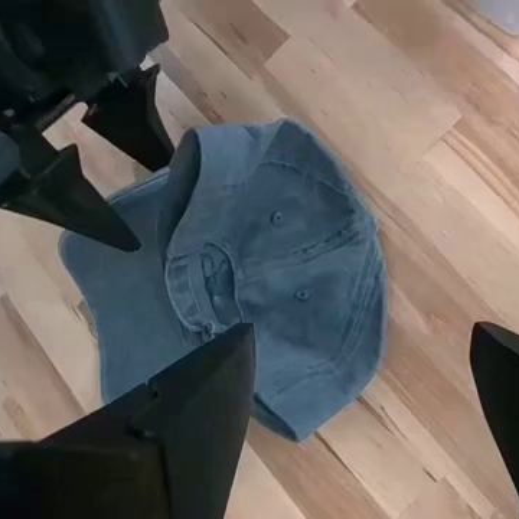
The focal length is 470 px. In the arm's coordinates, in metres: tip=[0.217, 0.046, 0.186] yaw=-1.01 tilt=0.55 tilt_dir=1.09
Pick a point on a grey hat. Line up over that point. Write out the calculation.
Grey hat: at (253, 224)
Going straight down, the gripper lands at: (437, 323)
Gap right in the picture ≈ -0.127 m
Gap up in the picture ≈ 0.070 m
Picture right, in the arm's axes = (cos(yaw), sin(yaw)) = (cos(-1.01), sin(-1.01)) = (0.532, -0.847)
Picture up, in the arm's axes = (-sin(yaw), cos(yaw)) = (0.847, 0.532)
Move = gap right × picture right + gap up × picture up = -0.127 × (0.532, -0.847) + 0.070 × (0.847, 0.532) = (-0.008, 0.145) m
Target = tip + move = (0.217, 0.046) + (-0.008, 0.145) = (0.209, 0.191) m
Length of the move = √((-0.008)² + 0.145²) = 0.145 m
Lined up before the move (within 0.02 m)? 0.145 ≥ 0.02, so no
